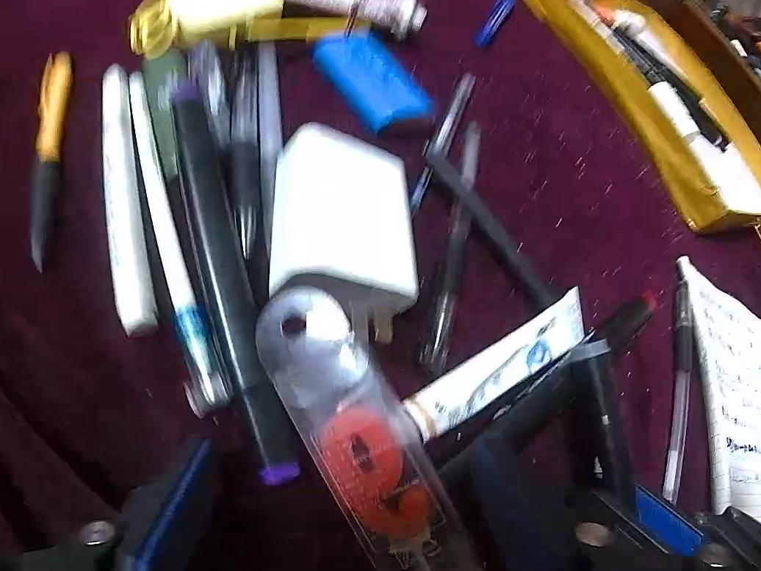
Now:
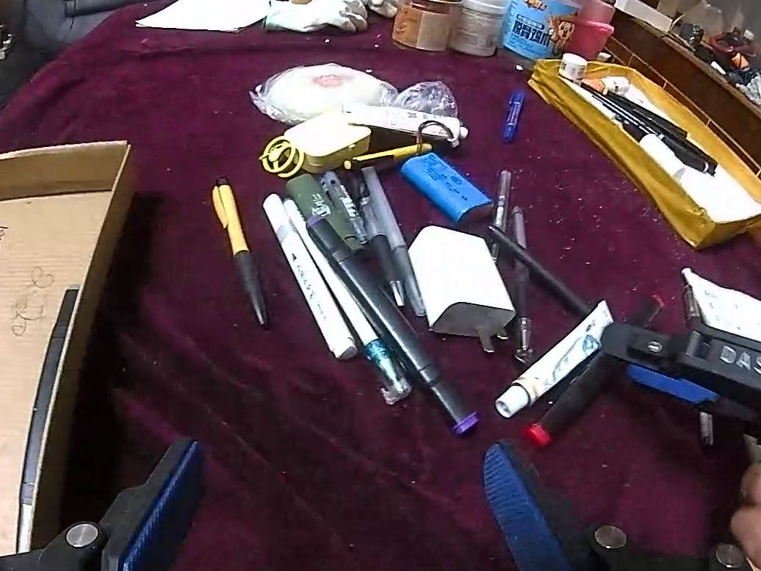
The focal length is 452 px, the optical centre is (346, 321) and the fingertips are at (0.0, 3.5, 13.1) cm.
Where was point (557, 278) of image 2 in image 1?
[509, 240]
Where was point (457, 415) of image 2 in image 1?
[268, 456]
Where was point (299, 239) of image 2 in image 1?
[128, 139]
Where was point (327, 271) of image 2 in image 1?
[155, 190]
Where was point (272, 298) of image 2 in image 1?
[69, 227]
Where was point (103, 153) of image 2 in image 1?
out of view
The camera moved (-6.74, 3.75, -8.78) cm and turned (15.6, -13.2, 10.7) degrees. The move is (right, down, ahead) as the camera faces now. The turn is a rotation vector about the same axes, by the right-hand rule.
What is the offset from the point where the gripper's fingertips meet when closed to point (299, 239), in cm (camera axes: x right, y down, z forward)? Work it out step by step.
In image 1: (128, 139)
Lens distortion: too large to triangulate
Depth by eye: about 26.7 cm
Right of the camera: about -2.8 cm
Down from the camera: about -5.0 cm
Offset = (right, down, depth) - fingertips = (-2.8, -5.0, 26.7) - (0.0, 3.5, 13.1) = (-2.8, -8.5, 13.6) cm
Is that point where the fingertips would close? no
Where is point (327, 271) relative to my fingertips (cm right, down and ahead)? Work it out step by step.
In image 1: (155, 190)
Lens distortion: too large to triangulate
Depth by eye: about 25.5 cm
Right of the camera = (x - centre x) * depth / focal length = (327 - 346) * 25.5 / 452 = -1.1 cm
Down from the camera = (y - centre y) * depth / focal length = (271 - 321) * 25.5 / 452 = -2.8 cm
Offset = (right, down, depth) - fingertips = (-1.1, -2.8, 25.5) - (0.0, 3.5, 13.1) = (-1.1, -6.3, 12.4) cm
Is that point where the fingertips would close? no
